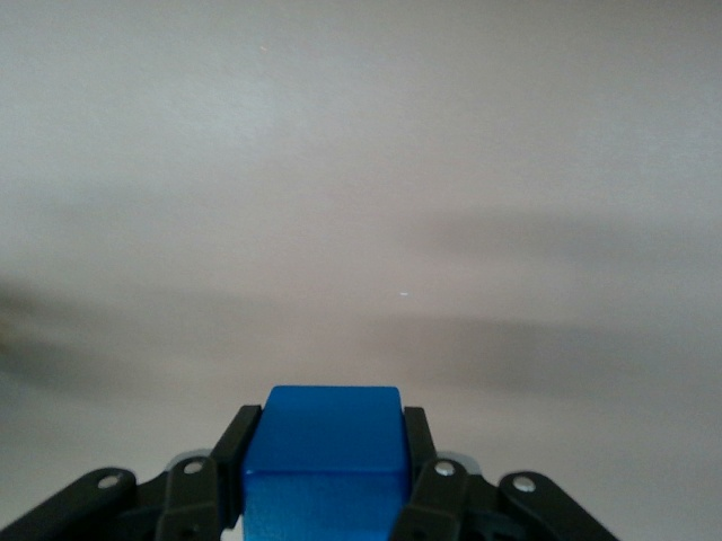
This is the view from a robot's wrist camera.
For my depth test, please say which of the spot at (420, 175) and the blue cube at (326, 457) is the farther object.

The spot at (420, 175).

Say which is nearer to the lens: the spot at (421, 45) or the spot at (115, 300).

The spot at (421, 45).

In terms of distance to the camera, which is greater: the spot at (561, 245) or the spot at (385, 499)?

The spot at (561, 245).

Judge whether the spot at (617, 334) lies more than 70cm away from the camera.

No.

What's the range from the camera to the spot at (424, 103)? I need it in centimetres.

Around 31.2cm.

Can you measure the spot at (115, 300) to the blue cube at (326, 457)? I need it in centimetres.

Around 33.3cm.

